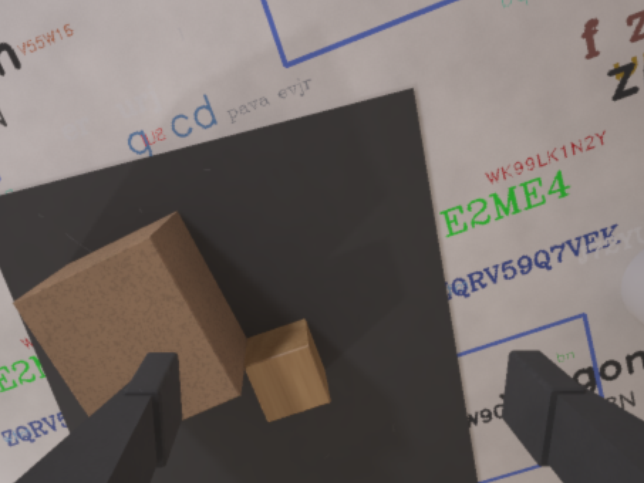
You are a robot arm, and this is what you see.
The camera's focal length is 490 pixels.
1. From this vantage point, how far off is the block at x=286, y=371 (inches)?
Looks like 11.1 in.
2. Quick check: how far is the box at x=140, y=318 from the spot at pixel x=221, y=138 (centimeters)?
Estimated: 11.5 cm.
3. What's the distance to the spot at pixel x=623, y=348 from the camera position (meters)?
Roughly 0.345 m.
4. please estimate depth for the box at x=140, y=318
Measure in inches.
About 9.4 in from the camera.
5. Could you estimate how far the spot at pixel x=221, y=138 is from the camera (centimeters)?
The depth is 28.7 cm.
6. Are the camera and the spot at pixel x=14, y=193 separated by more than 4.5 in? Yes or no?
Yes.
